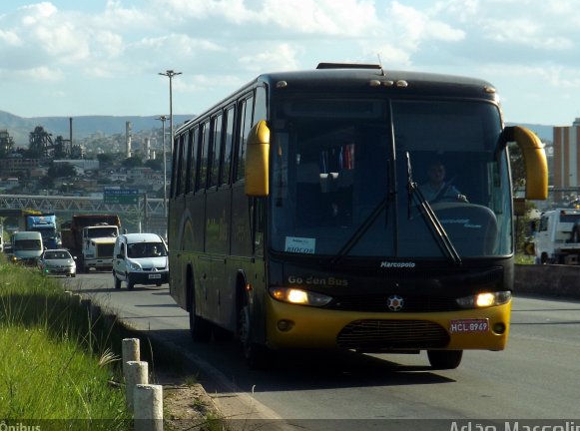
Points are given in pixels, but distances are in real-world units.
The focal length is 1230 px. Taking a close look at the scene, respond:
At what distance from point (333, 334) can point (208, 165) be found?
556 cm

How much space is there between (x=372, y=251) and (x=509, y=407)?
2226mm

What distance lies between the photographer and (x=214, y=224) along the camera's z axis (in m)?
16.2

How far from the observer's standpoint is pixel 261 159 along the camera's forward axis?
38.2ft

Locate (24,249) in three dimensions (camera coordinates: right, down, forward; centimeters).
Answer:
(-1458, 189, 6749)

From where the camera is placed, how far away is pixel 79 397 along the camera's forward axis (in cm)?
854

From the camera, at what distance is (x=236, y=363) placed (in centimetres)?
1496

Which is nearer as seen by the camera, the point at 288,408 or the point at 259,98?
the point at 288,408

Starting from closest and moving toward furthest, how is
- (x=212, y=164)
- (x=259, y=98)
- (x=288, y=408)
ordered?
(x=288, y=408)
(x=259, y=98)
(x=212, y=164)

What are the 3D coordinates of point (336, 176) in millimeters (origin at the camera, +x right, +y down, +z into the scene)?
(465, -391, 12186)

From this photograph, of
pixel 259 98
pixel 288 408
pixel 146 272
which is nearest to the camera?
pixel 288 408

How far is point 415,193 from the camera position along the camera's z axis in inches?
473

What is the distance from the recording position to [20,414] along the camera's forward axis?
25.3 ft

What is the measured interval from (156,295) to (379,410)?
90.9 feet

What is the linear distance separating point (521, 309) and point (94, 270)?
46.9 meters

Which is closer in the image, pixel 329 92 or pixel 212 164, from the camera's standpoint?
pixel 329 92

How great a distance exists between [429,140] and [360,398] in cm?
271

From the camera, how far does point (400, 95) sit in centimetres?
1249

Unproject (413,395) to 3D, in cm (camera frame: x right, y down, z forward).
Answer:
(116, 168, 1149)

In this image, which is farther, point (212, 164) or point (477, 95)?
point (212, 164)

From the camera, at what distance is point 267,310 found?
12.2m

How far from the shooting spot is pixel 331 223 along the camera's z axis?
1200 centimetres

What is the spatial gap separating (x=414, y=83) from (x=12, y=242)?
5811cm
